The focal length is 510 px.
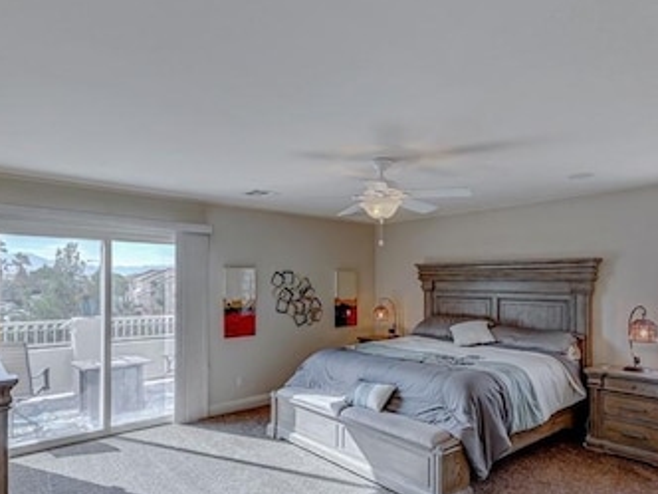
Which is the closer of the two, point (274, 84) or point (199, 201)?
point (274, 84)

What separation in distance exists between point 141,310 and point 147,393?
0.87m

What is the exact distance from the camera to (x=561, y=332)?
16.7 ft

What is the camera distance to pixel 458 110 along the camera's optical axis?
2685mm

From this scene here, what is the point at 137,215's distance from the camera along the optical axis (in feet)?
16.8

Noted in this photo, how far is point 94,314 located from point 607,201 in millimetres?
5080

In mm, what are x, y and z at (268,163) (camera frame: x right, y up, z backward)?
(-439, 595, -3830)

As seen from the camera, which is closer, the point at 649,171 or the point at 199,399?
the point at 649,171

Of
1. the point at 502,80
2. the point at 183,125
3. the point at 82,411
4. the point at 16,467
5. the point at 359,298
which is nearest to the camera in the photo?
the point at 502,80

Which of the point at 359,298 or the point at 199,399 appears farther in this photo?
the point at 359,298

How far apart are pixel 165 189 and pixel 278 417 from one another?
2.40 m

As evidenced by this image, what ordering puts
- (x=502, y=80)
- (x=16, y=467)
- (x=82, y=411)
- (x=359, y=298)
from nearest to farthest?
(x=502, y=80) < (x=16, y=467) < (x=82, y=411) < (x=359, y=298)

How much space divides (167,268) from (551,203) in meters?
4.14

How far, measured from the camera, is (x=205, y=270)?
555cm

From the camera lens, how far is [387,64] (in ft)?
7.06

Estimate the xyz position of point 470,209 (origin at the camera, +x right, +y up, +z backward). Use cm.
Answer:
(169, 42, -607)

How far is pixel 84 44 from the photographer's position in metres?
2.01

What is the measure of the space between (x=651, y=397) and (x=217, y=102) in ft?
13.2

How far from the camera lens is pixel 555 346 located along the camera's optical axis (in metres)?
4.90

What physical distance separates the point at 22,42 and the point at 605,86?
2.43 meters

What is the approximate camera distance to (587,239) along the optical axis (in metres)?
5.15

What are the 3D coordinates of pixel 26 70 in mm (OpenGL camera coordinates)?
(-1276, 735, -2258)

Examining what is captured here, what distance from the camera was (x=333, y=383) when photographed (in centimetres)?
464
